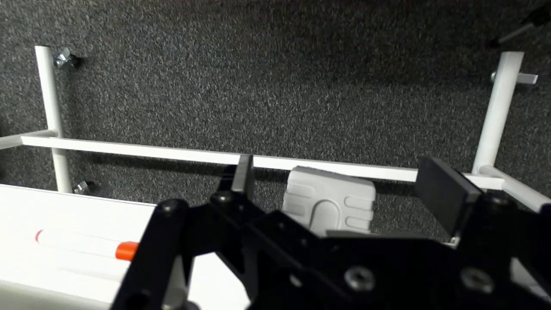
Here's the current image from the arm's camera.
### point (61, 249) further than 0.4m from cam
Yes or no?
No.

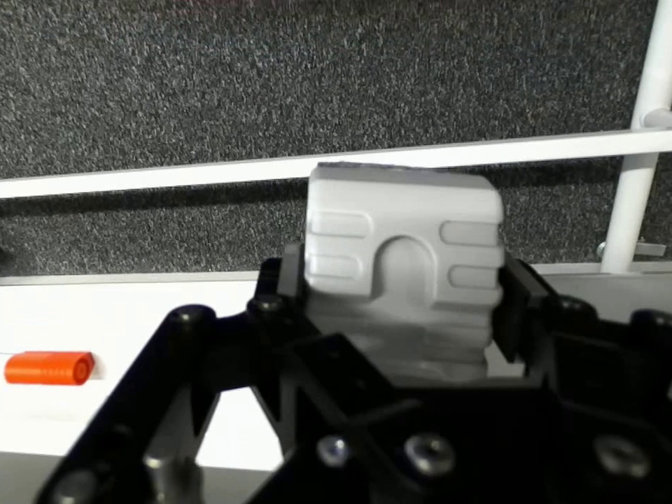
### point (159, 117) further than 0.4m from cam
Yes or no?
Yes.

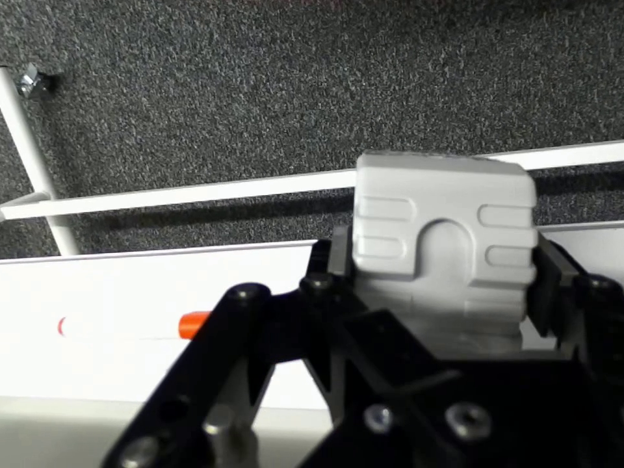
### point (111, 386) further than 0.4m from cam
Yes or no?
No.

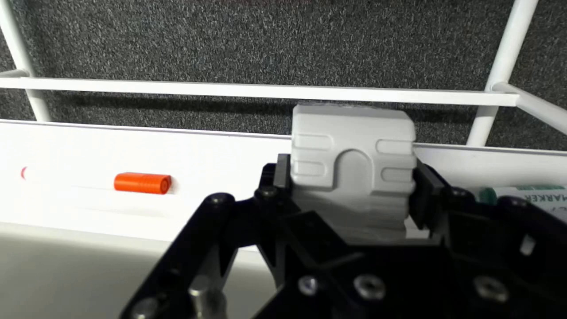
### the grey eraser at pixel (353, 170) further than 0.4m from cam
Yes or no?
No.

